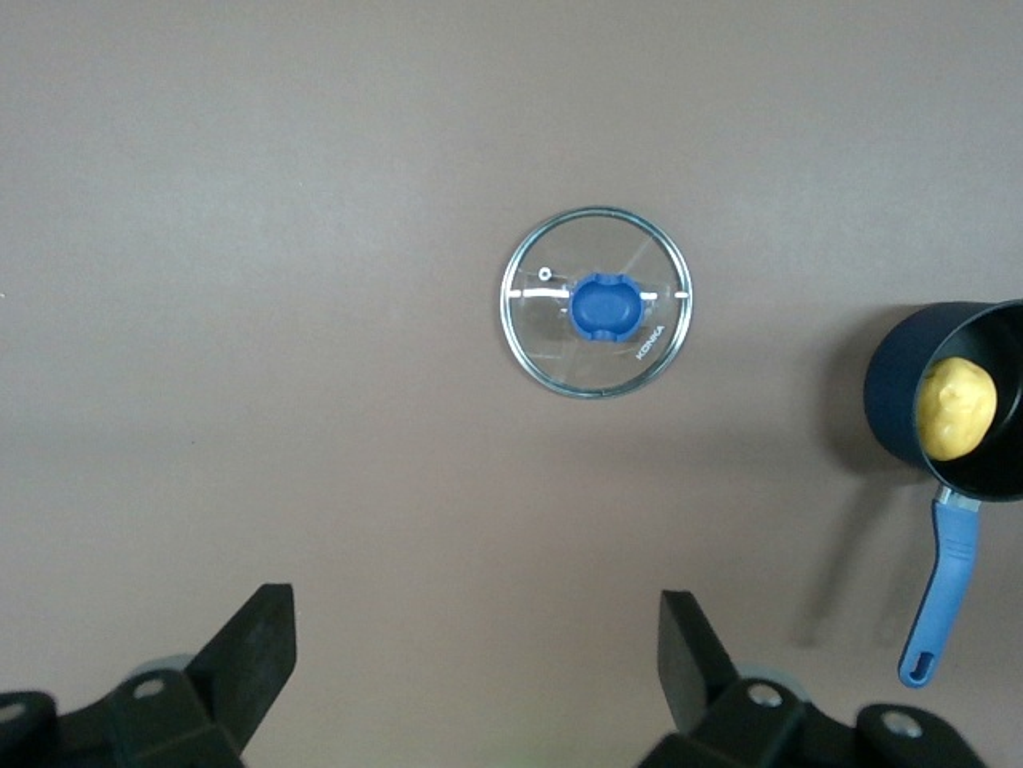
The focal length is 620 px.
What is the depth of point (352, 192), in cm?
53.7
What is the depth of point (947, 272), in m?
0.561
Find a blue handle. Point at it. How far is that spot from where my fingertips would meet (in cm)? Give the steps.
Where the fingertips would meet: at (477, 625), depth ≈ 16.4 cm
Blue handle: at (953, 511), depth ≈ 52.3 cm
Ahead = object depth − fingertip depth = 52.3 − 16.4 = 35.9 cm
Right of the fingertips ≈ 38.2 cm
Down from the fingertips ≈ 4.0 cm
Straight-line distance = √(ahead² + right² + down²) = √(35.9² + 38.2² + 4.0²) = 52.6 cm
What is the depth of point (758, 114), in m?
0.534
